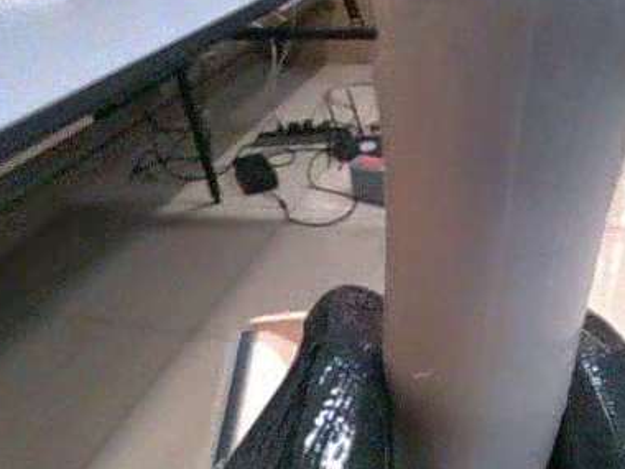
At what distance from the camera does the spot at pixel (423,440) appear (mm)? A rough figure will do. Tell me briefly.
Maybe 68 mm.

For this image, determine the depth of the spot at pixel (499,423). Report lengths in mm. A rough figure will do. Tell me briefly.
Estimated at 63 mm.

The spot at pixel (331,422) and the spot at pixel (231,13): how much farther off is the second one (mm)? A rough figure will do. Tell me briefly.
My estimate is 612 mm.

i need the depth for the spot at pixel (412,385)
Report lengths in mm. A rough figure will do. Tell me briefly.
66 mm, roughly.

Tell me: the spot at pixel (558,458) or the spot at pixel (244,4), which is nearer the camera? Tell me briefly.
It looks like the spot at pixel (558,458) is nearer.

